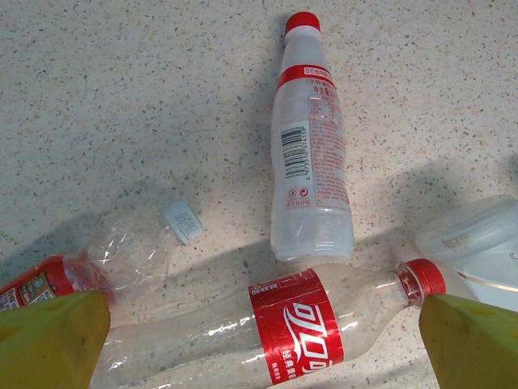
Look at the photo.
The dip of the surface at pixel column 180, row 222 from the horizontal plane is 21°.
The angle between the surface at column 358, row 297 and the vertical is 53°.
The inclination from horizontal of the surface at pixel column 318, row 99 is 13°.
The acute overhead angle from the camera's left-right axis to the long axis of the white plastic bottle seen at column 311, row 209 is 89°.
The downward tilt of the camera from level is 78°.
